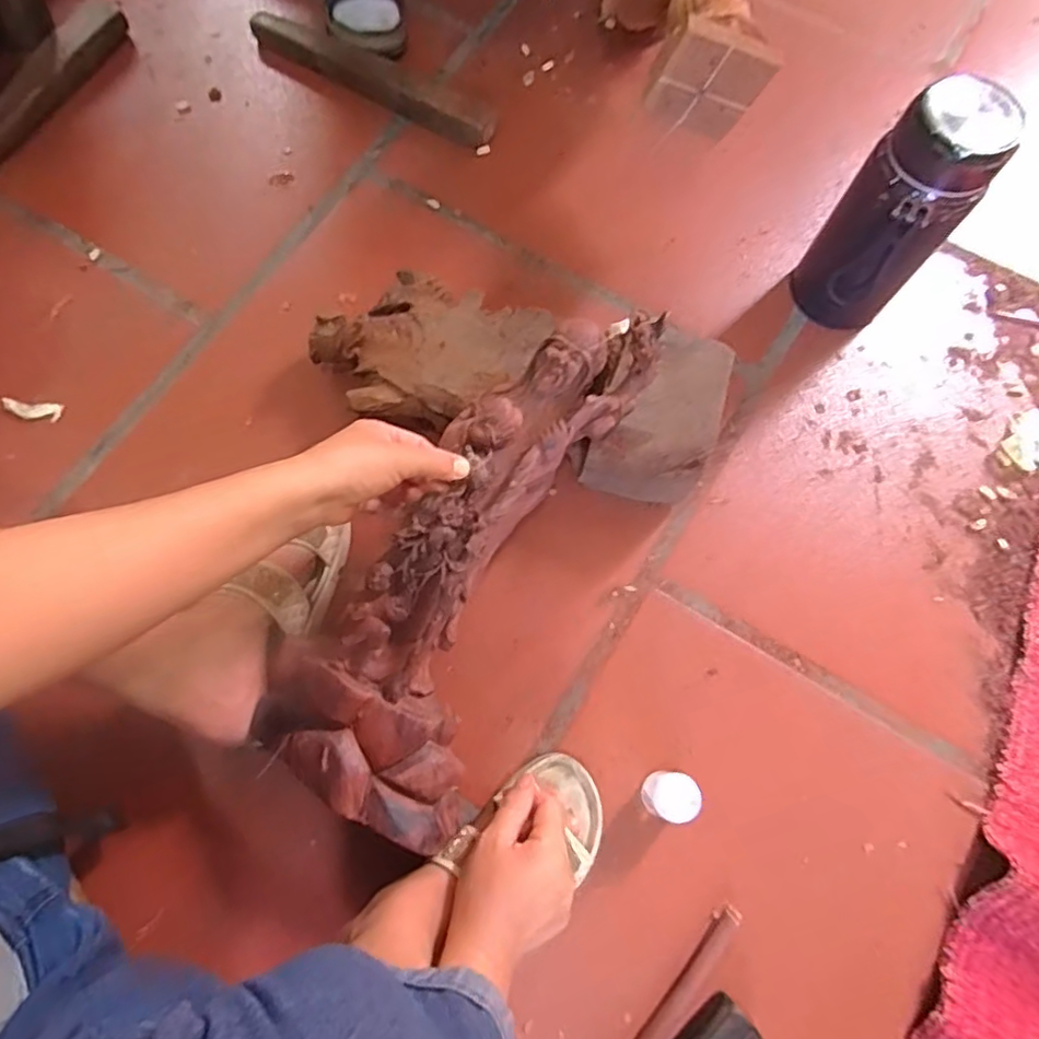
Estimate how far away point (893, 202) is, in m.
0.546
